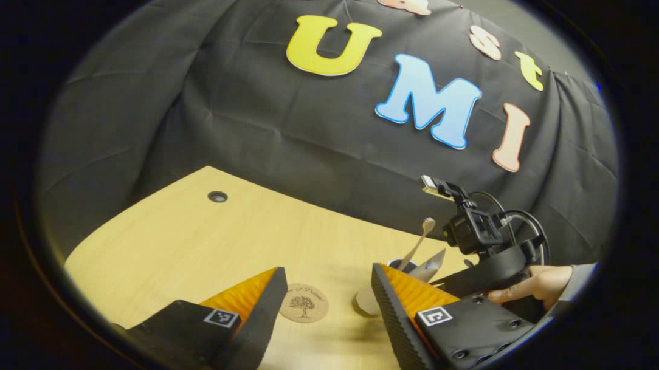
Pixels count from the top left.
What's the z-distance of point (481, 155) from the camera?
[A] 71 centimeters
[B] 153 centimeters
[A]
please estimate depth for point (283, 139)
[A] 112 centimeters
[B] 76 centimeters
[B]
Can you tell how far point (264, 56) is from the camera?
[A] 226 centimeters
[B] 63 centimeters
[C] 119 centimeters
[B]
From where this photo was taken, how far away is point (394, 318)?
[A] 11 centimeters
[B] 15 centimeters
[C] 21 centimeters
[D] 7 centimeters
[D]
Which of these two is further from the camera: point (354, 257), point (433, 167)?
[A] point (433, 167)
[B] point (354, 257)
[A]
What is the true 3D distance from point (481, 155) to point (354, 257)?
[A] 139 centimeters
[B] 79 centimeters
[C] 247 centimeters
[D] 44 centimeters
[B]
